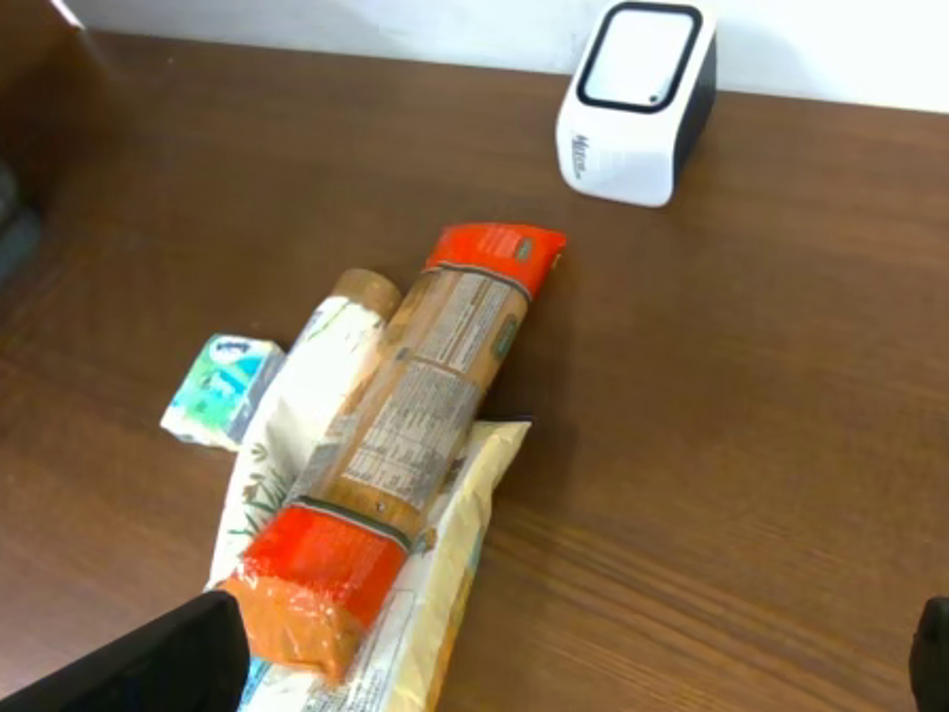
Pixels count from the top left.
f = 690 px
- the small box near <236, 367> left/right of gripper: left
- estimated depth of the small box near <236, 367>: 18 inches
